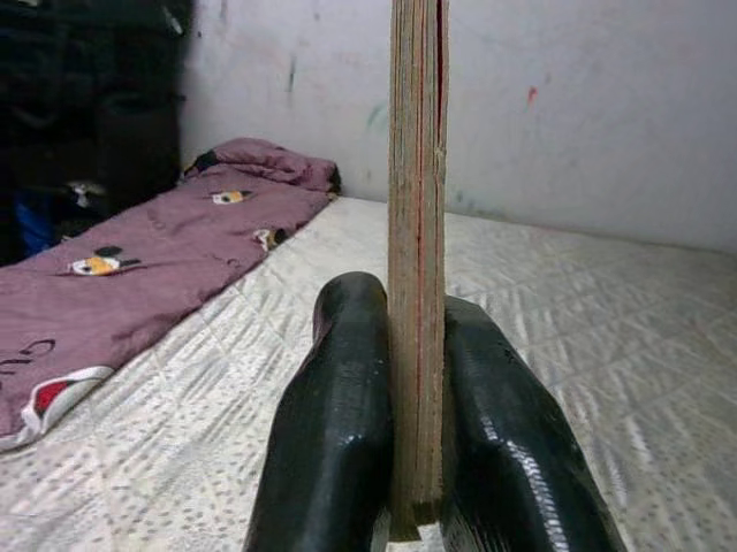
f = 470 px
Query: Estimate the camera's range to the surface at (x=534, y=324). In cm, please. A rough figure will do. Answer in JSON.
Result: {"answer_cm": 92}
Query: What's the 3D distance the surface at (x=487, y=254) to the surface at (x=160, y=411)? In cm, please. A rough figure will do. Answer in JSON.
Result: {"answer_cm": 88}
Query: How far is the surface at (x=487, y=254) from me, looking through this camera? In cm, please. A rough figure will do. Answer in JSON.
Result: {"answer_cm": 124}
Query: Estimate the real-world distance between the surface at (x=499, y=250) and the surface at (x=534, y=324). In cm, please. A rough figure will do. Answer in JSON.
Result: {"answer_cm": 39}
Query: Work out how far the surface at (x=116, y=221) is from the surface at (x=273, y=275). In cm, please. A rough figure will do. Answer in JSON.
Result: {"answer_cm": 46}
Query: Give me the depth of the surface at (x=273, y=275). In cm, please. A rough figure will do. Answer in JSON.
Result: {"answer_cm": 101}
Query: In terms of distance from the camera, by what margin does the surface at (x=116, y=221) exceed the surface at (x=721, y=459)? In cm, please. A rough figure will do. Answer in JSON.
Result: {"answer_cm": 51}
